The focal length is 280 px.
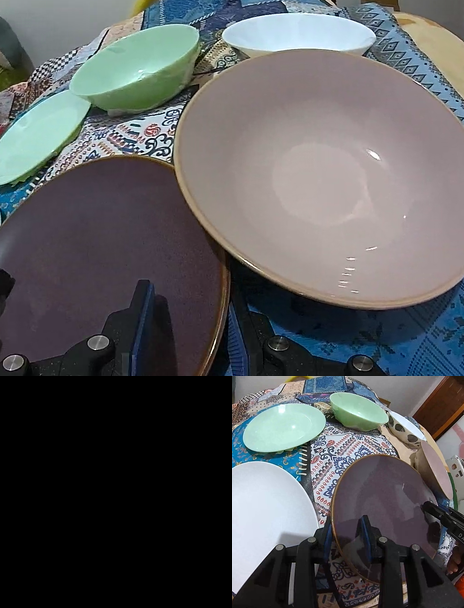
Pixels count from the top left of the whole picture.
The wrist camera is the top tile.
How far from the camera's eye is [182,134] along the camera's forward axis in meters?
0.130

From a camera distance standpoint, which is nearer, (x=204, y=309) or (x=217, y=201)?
(x=204, y=309)

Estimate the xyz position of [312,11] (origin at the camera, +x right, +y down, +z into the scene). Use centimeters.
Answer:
(16.4, -33.4, 44.3)

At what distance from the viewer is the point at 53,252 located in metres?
0.145

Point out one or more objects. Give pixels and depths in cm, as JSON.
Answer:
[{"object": "big pale pink ceramic bowl", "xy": [333, 179], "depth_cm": 16.3}]

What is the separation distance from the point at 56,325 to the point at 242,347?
10.9 centimetres

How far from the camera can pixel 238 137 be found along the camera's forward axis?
0.521ft

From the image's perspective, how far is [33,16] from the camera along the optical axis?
1.136 metres

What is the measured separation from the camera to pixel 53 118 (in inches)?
13.25

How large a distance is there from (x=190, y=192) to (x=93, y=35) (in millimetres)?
1717

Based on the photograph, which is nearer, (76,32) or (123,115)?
(123,115)

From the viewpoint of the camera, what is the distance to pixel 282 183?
0.166 metres

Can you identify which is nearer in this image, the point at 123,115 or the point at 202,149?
the point at 202,149

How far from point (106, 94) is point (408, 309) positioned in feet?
0.857

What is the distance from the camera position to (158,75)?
222 mm

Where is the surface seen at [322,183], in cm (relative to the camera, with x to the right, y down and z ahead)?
(5.4, -0.3, 16.2)

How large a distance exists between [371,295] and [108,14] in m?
1.722

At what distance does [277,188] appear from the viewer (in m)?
0.164
